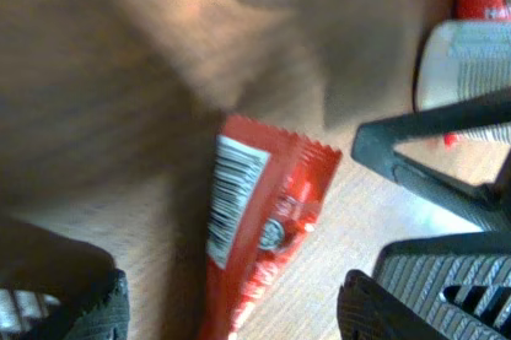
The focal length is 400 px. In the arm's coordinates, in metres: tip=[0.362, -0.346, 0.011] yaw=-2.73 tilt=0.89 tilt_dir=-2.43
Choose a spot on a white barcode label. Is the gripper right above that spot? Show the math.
White barcode label: at (241, 160)
Spot straight below the gripper: (169, 263)
Gap right in the image ~ 0.016 m
Gap up in the image ~ 0.028 m
Image right, in the arm's axes = (cos(yaw), sin(yaw)) = (cos(-2.73), sin(-2.73)) = (-0.916, -0.400)
Image up, in the arm's axes = (-sin(yaw), cos(yaw)) = (0.400, -0.916)
Move = gap right * image right + gap up * image up = 0.016 * (-0.916, -0.400) + 0.028 * (0.400, -0.916) = (-0.003, -0.032) m
Target = tip + move = (0.362, -0.346) + (-0.003, -0.032) = (0.359, -0.378) m
Length of the move = sqrt((-0.003)**2 + (-0.032)**2) = 0.032 m
Lined up (within 0.02 m)? 0.032 >= 0.02, so no
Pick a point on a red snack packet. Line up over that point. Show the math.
Red snack packet: at (276, 166)
Spot straight below the gripper: (169, 263)
Gap right in the image ~ 0.016 m
Gap up in the image ~ 0.029 m
Image right, in the arm's axes = (cos(yaw), sin(yaw)) = (cos(-2.73), sin(-2.73)) = (-0.916, -0.400)
Image up, in the arm's axes = (-sin(yaw), cos(yaw)) = (0.400, -0.916)
Move = gap right * image right + gap up * image up = 0.016 * (-0.916, -0.400) + 0.029 * (0.400, -0.916) = (-0.003, -0.033) m
Target = tip + move = (0.362, -0.346) + (-0.003, -0.033) = (0.359, -0.379) m
Length of the move = sqrt((-0.003)**2 + (-0.033)**2) = 0.033 m
Lined up before the move (within 0.02 m)? 0.033 >= 0.02, so no
